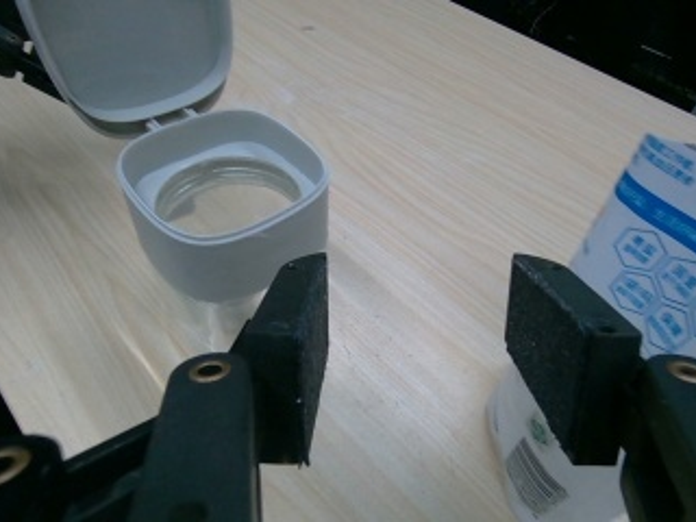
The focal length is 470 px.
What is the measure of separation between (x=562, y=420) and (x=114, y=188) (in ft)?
1.069

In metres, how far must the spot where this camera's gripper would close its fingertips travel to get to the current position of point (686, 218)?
0.073

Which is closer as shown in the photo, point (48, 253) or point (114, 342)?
point (114, 342)

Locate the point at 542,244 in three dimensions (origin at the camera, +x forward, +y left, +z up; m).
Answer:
(0.323, -0.137, 0.011)

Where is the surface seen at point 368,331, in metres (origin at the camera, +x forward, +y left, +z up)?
(0.268, -0.012, -0.040)

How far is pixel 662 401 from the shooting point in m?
0.060

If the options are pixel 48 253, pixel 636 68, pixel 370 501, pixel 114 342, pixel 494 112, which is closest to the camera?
pixel 370 501

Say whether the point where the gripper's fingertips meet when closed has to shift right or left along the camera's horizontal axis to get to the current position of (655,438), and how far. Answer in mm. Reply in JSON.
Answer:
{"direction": "right", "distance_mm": 26}

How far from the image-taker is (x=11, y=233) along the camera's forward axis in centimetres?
29.9

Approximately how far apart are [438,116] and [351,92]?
83 millimetres

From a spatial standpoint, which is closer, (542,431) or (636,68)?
(542,431)

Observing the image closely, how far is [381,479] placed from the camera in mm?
217

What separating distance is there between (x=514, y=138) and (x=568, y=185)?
69 millimetres

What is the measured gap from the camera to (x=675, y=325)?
0.397ft

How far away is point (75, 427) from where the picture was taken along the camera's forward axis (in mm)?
224

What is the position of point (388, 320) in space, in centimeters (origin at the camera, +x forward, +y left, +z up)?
(27.3, -2.4, -3.5)

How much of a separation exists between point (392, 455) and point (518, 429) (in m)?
0.064

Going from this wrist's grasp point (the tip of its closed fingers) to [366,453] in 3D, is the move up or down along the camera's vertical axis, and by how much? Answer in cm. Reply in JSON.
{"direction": "down", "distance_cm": 8.5}

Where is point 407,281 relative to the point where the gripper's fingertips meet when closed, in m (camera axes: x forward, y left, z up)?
(0.182, -0.022, -0.006)

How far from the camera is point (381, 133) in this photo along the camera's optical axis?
396 mm

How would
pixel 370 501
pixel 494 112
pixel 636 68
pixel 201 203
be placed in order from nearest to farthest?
pixel 370 501
pixel 201 203
pixel 494 112
pixel 636 68

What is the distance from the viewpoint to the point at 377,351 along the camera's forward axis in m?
0.260

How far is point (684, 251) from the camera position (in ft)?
0.387

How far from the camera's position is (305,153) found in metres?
0.208

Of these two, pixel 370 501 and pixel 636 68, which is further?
pixel 636 68

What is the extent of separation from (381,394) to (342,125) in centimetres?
24.2

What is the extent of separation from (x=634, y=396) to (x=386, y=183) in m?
0.296
